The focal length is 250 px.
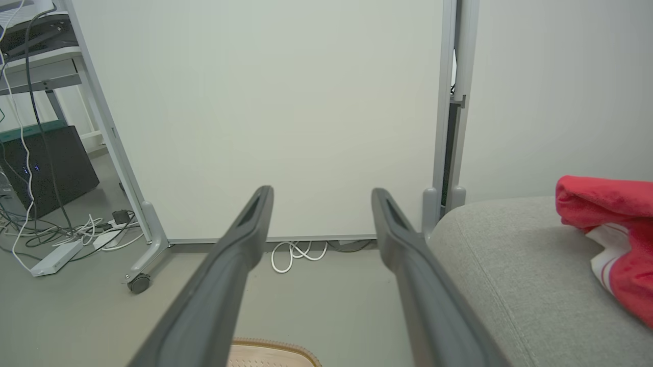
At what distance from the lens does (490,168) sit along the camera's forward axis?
705 millimetres

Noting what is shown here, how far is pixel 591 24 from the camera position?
52.6cm

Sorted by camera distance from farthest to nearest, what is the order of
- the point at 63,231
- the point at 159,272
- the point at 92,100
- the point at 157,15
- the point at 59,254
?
the point at 63,231
the point at 59,254
the point at 159,272
the point at 92,100
the point at 157,15

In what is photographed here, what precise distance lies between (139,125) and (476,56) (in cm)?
96.9

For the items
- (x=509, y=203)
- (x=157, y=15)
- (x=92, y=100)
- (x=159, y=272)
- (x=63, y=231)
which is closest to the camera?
(x=509, y=203)

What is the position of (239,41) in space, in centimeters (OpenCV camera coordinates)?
(-21.9, -36.5, 63.7)

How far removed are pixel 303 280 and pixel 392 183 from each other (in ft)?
1.354

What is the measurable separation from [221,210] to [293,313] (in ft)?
1.369

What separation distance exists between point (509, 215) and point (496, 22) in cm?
46.6

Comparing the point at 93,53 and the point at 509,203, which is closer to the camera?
the point at 509,203

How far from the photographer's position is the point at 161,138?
2.541 feet

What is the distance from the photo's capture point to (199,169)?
80.5 centimetres

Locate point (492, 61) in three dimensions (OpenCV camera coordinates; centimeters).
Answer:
(40.9, -29.6, 59.1)

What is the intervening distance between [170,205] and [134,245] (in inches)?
15.65

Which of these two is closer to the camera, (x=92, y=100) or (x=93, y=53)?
(x=93, y=53)

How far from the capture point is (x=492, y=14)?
550 mm

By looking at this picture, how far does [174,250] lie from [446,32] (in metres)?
1.179

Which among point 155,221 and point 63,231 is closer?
point 155,221

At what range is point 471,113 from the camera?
2.130ft

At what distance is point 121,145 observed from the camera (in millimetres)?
798

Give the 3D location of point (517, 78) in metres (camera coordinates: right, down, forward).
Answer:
(0.478, -0.258, 0.599)

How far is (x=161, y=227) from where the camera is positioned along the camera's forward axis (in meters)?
0.926

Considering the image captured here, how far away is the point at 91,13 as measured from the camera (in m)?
0.640
